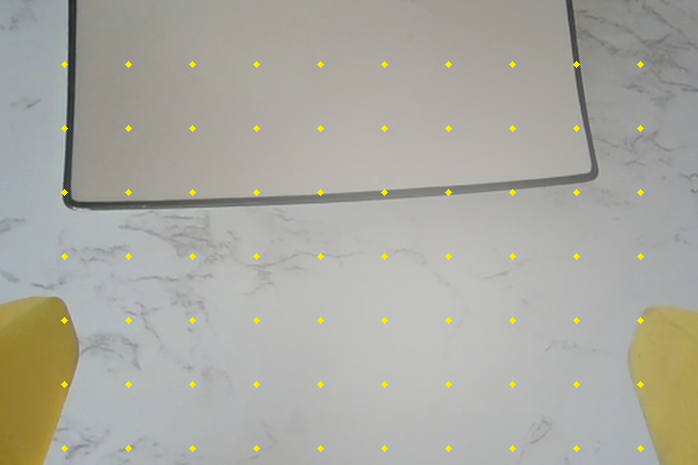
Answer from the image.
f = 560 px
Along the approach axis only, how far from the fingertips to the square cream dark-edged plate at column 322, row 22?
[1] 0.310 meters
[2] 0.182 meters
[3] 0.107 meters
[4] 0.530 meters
[2] 0.182 meters
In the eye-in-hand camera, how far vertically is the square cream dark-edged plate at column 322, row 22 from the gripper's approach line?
up: 0.003 meters
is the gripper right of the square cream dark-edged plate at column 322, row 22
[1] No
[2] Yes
[2] Yes
